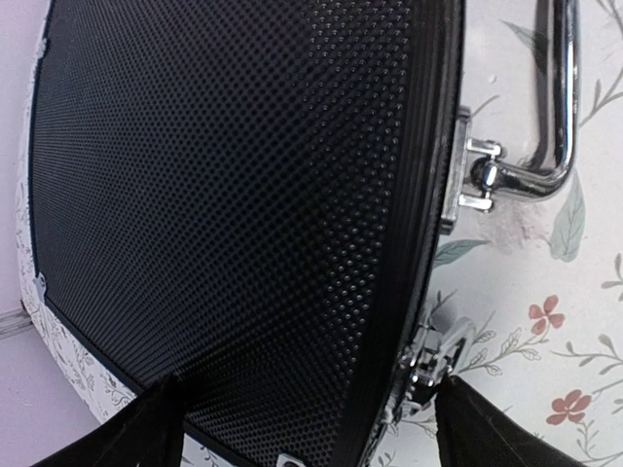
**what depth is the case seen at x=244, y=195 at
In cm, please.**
roughly 7.0 centimetres

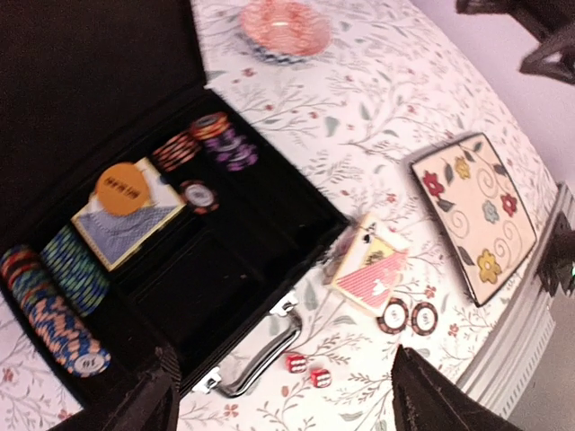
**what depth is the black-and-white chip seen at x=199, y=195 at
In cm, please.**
roughly 27.5 centimetres

